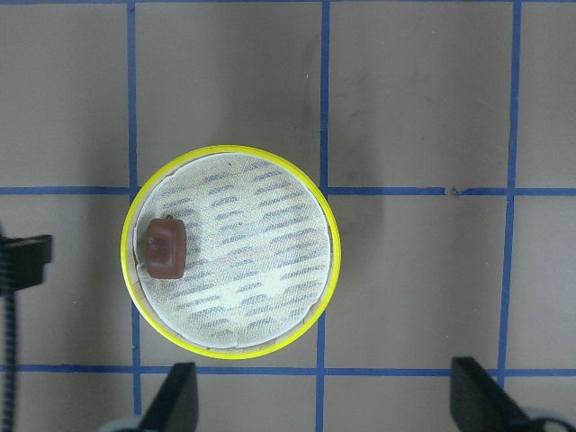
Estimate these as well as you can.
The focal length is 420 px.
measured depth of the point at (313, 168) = 20.9 inches
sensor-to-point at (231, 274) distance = 17.9 inches
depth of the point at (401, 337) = 21.6 inches
